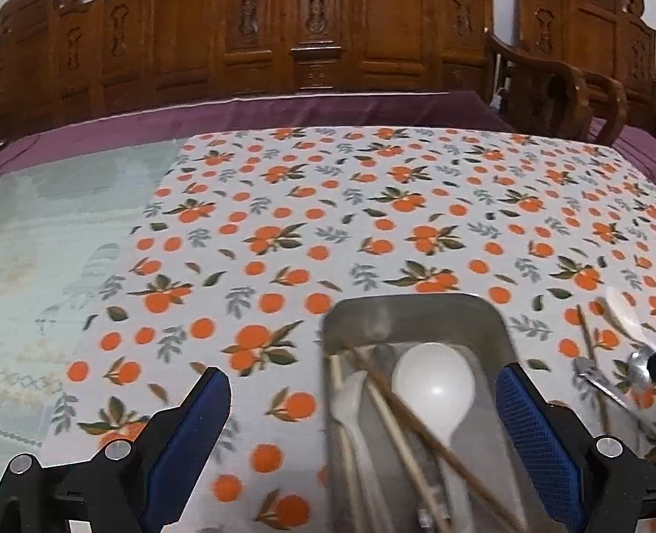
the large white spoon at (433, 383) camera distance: 0.236 m
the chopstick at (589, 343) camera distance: 0.274 m
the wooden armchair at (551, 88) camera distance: 0.740 m
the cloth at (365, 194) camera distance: 0.450 m
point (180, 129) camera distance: 0.946 m
